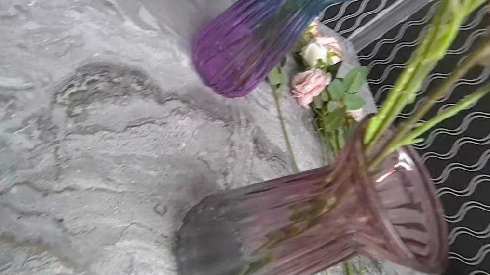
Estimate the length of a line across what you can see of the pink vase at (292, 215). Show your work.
True span ≈ 22.4 cm
Edge pixels: (176, 236), (434, 190)
Span in the image = √((434 − 176)² + (236 − 190)²) = 262 px
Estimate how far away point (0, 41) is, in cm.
29.0
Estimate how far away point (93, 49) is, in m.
0.350
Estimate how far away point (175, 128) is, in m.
0.376
